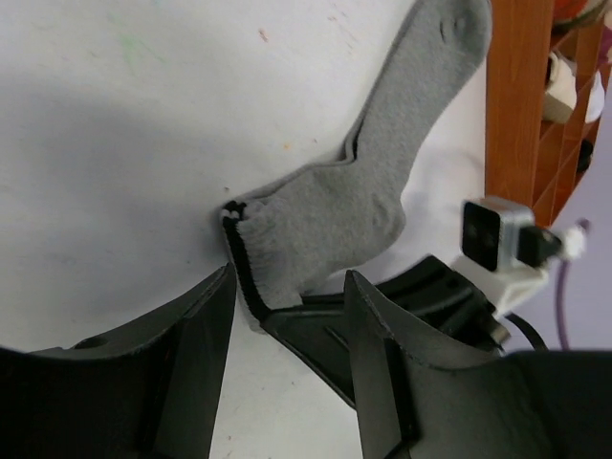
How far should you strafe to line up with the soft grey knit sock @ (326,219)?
19 mm to the right.

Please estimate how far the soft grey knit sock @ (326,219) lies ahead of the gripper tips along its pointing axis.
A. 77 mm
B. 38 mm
A.

